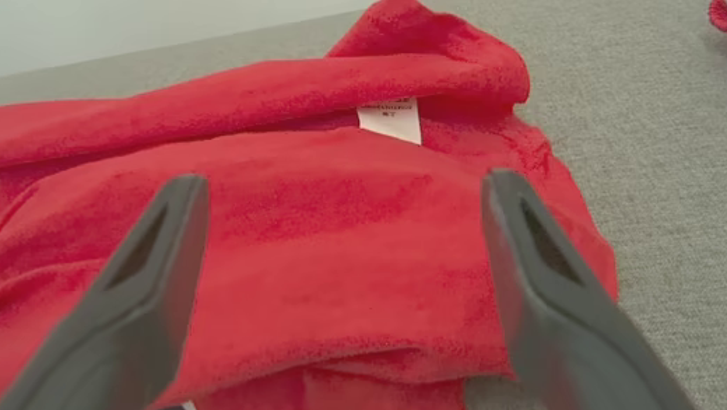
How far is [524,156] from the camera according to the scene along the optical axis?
26.9cm

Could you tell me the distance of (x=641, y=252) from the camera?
230mm

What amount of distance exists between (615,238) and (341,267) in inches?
4.12

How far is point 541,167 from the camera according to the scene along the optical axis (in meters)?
0.266

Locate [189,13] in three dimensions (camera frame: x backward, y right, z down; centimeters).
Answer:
(-65.7, -16.8, -18.7)

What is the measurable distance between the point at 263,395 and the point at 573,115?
0.608 ft

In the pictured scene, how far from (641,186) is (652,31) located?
0.443 feet

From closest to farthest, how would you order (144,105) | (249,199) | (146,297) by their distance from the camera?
(146,297)
(249,199)
(144,105)

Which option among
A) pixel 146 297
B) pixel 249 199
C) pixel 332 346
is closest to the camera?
pixel 146 297

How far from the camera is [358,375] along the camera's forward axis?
7.22 inches

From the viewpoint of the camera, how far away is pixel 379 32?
27.4 cm

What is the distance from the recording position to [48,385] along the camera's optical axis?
73 mm

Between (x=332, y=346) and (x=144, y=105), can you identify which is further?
(x=144, y=105)

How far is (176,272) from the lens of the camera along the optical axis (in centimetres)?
9.5

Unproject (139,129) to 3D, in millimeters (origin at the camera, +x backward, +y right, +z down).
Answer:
(-258, -85, -29)

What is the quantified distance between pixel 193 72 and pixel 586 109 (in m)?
0.237

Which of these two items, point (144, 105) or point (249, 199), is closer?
point (249, 199)

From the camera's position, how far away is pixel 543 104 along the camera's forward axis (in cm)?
30.8

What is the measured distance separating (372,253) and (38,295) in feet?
0.349

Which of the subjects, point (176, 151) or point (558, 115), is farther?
point (558, 115)

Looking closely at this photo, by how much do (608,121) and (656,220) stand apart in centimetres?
6.5

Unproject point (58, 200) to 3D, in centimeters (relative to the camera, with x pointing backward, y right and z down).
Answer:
(-22.5, -10.0, -0.2)

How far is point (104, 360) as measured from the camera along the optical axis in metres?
0.078
